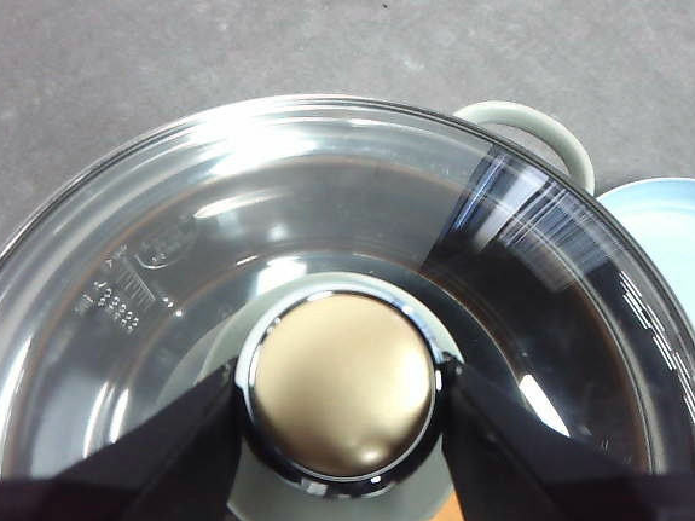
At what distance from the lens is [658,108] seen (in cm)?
40.3

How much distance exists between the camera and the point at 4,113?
1.226 ft

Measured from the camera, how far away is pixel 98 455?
8.6 cm

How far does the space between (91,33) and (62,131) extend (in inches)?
3.46

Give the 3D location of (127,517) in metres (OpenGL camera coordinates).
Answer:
(-0.031, -0.036, -0.077)

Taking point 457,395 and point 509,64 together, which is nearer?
point 457,395

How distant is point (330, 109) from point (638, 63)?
31.4cm

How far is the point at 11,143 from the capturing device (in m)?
0.364

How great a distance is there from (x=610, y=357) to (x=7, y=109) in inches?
15.58

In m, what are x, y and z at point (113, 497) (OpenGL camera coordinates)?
(-0.031, -0.032, -0.073)

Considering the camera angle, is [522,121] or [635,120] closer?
[522,121]

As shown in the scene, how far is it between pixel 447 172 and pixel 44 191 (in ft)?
0.872

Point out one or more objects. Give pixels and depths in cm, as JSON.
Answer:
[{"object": "knob", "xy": [340, 389], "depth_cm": 11.1}]

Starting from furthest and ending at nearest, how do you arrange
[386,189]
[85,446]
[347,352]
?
[386,189] > [85,446] > [347,352]

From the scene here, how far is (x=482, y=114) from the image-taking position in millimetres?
244

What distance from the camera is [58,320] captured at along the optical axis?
0.191 metres

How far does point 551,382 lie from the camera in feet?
0.741

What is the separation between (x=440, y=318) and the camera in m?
0.245
